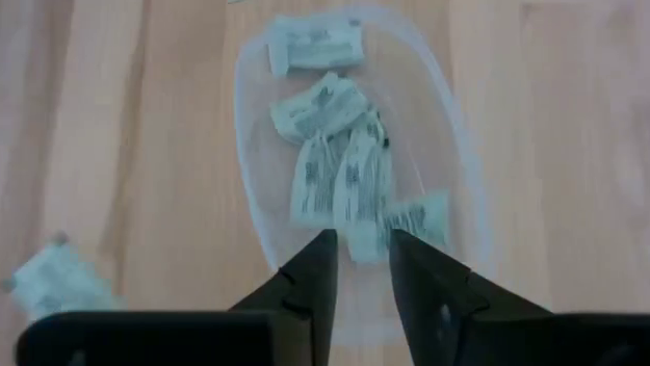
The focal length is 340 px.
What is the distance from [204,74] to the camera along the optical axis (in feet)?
0.658

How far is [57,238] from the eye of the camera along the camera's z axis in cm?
18.3

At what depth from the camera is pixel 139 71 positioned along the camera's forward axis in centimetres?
20.0

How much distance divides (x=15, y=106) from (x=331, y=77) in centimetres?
18.3

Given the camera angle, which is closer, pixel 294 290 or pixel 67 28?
pixel 294 290

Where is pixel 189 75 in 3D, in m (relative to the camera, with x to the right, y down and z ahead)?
(-0.080, -0.064, 0.200)

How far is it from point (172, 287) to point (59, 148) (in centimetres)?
10.3

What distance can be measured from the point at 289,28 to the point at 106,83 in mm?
113

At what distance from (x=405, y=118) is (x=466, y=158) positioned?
43 millimetres

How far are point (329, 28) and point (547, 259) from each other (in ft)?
0.607

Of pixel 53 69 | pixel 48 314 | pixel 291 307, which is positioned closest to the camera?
pixel 291 307

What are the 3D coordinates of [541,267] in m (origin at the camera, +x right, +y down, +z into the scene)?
(0.121, 0.047, 0.185)

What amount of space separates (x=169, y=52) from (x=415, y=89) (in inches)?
5.89

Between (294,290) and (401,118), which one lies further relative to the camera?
(401,118)

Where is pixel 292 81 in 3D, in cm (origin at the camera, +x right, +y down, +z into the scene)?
(-1.9, -6.0, 20.0)

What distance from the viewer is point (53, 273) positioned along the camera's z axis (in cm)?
18.0

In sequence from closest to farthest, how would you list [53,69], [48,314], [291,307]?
[291,307] < [48,314] < [53,69]

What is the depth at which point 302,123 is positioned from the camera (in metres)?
0.193

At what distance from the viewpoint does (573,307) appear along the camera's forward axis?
18.1 centimetres

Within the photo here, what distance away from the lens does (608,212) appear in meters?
0.191

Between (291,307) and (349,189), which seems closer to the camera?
(291,307)

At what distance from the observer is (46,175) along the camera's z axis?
0.189 metres

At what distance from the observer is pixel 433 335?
0.071 metres
